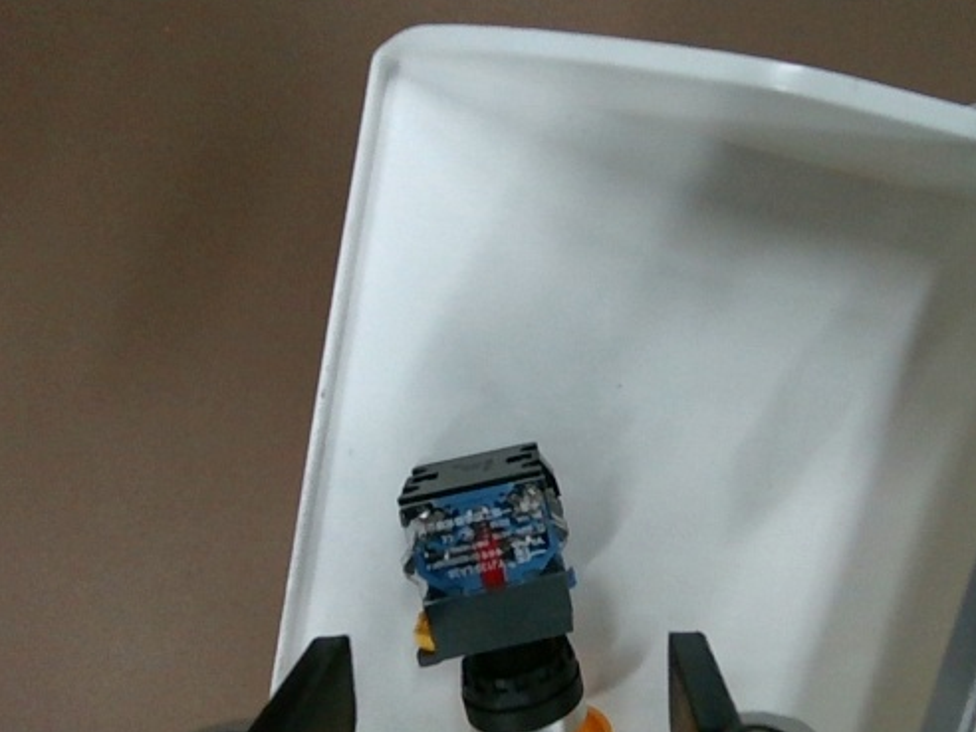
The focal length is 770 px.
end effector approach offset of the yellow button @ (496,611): 1.4 centimetres
